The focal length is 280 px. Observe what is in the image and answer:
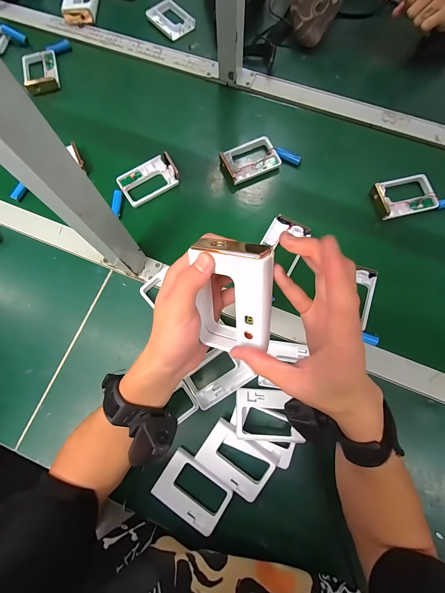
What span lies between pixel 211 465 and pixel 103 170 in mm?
536

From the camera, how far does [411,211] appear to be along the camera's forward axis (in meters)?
0.478

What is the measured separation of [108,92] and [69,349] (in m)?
0.533

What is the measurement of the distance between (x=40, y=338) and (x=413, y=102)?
37.63 inches

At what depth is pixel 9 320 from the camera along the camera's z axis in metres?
0.453

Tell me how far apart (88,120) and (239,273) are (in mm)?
573

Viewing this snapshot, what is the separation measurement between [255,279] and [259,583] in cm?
33.8

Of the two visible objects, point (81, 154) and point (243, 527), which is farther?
point (81, 154)

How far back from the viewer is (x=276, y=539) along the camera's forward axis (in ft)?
1.192

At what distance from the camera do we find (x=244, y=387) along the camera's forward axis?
39.4 cm

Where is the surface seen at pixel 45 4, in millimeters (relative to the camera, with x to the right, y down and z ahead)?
(-476, -785, 740)

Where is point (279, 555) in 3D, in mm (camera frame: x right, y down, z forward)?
(74, 334, 356)

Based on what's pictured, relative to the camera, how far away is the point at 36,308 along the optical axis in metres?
0.458

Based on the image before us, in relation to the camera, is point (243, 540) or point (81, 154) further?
point (81, 154)

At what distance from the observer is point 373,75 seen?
0.569 metres

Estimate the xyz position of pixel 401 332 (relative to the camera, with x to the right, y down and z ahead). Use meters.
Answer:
(0.436, 0.088, 0.672)

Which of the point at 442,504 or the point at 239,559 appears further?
the point at 442,504

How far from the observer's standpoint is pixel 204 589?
0.268m

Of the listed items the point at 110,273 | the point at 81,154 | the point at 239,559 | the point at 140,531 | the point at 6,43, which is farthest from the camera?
the point at 6,43

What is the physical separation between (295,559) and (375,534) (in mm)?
135

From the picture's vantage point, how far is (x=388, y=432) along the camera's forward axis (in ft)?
0.788

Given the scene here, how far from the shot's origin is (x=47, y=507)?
0.278 meters

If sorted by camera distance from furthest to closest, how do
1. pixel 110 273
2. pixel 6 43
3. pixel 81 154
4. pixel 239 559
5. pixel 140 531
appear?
pixel 6 43 → pixel 81 154 → pixel 110 273 → pixel 140 531 → pixel 239 559
